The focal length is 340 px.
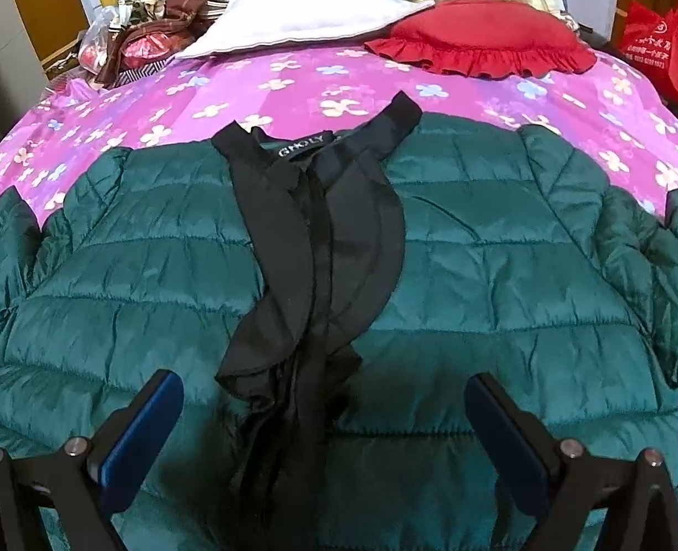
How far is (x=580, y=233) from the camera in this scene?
16.9 centimetres

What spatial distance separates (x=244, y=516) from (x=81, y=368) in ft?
0.402

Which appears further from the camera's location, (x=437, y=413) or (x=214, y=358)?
(x=214, y=358)

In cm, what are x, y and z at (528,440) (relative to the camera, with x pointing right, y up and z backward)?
(4.9, -4.2, -6.9)

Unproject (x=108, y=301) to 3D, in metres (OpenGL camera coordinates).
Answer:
(-0.138, -0.015, -0.170)

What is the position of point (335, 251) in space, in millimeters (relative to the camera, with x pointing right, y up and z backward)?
(-2, 12, -178)

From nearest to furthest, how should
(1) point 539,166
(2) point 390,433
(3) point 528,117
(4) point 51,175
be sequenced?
(2) point 390,433 → (1) point 539,166 → (3) point 528,117 → (4) point 51,175

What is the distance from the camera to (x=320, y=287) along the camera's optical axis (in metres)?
0.164

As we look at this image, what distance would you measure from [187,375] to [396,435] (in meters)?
0.099

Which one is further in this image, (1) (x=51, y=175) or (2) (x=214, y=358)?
(1) (x=51, y=175)

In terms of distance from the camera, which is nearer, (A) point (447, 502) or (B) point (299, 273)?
(A) point (447, 502)

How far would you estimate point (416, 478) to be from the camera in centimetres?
11.2

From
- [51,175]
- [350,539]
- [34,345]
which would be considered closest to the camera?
[350,539]

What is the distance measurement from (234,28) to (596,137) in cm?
56.4

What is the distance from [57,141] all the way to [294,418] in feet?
2.137

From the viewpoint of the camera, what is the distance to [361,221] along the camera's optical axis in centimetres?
19.0

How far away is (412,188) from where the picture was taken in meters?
0.208

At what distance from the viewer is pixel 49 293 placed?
6.83 inches

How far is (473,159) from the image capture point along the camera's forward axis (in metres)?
0.213

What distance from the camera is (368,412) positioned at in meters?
0.131

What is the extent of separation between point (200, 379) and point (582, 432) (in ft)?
0.588

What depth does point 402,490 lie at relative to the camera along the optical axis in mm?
110

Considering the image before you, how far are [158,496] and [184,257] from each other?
13.4cm
